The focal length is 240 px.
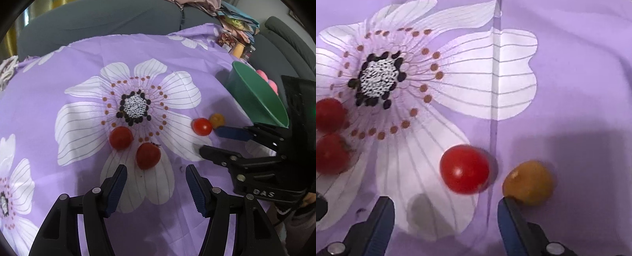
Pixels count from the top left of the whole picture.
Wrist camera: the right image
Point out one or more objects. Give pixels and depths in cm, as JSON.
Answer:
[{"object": "small orange-brown fruit", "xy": [528, 183], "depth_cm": 11.8}]

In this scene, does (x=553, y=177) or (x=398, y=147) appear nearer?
(x=553, y=177)

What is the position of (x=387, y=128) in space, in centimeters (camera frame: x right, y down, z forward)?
(-6.1, -0.1, 16.2)

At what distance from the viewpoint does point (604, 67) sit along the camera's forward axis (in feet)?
0.49

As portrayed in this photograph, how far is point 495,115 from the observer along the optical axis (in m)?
0.15

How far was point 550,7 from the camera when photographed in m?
0.23

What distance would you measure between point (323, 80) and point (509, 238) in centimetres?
19.6

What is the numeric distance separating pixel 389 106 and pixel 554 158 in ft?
0.39

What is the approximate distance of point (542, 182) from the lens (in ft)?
0.39

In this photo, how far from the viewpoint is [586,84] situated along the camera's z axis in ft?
0.48

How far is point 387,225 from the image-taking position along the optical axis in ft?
0.32

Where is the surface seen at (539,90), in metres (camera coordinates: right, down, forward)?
(0.043, -0.025, 0.151)

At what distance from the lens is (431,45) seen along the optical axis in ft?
0.57

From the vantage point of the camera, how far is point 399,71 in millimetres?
173

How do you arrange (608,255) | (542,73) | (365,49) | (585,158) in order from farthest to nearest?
(365,49) → (542,73) → (585,158) → (608,255)

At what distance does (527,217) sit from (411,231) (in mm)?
66

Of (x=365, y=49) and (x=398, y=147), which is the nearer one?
(x=398, y=147)

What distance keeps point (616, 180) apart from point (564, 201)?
0.03 m
